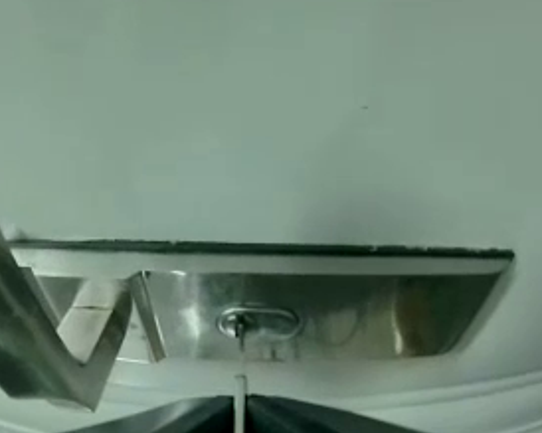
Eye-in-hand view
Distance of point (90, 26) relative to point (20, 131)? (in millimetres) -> 44 millimetres
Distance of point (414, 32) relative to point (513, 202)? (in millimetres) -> 77 millimetres
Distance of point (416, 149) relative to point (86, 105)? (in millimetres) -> 105 millimetres
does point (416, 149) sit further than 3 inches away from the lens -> yes
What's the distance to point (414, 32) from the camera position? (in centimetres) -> 7.7 centimetres
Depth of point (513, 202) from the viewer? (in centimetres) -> 10.5 centimetres
